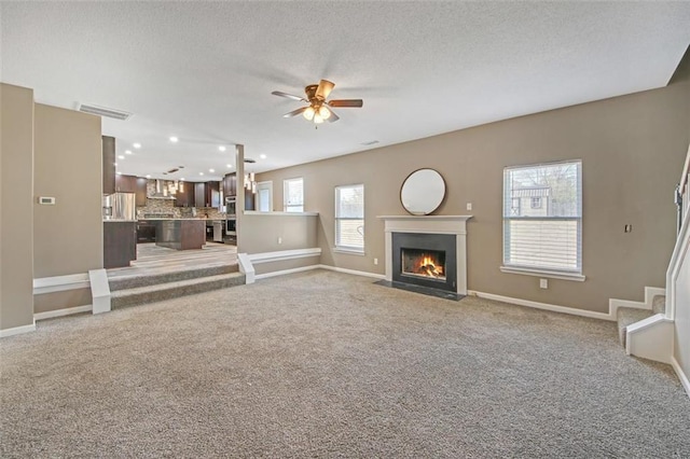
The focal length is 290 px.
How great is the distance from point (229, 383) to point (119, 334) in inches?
68.8

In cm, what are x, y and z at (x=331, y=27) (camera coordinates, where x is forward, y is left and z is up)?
(218, 10, 153)

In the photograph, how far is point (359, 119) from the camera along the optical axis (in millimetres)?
4184

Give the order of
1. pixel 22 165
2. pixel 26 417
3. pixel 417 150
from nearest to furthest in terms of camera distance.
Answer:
pixel 26 417 → pixel 22 165 → pixel 417 150

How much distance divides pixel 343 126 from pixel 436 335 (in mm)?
3263

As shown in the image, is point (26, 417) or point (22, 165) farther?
point (22, 165)

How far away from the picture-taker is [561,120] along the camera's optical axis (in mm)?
3729

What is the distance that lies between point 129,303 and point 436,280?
464cm

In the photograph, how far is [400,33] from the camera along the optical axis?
2.26m

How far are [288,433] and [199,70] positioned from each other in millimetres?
3139

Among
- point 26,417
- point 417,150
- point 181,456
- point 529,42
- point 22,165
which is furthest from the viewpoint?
point 417,150

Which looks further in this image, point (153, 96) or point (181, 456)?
point (153, 96)

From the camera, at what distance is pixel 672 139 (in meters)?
3.09

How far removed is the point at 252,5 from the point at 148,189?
10.5 metres

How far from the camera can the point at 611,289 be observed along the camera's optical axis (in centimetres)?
344

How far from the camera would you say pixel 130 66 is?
2725 mm

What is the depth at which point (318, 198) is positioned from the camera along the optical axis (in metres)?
7.06

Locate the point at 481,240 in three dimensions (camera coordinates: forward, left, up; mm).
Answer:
(4477, -2115, -176)

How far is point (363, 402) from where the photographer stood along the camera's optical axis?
1.93 meters

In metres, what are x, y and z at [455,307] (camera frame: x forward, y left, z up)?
(4.00, -1.53, -1.08)

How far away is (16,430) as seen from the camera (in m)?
1.65

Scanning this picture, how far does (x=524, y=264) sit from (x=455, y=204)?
4.41 feet

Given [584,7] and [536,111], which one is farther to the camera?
[536,111]
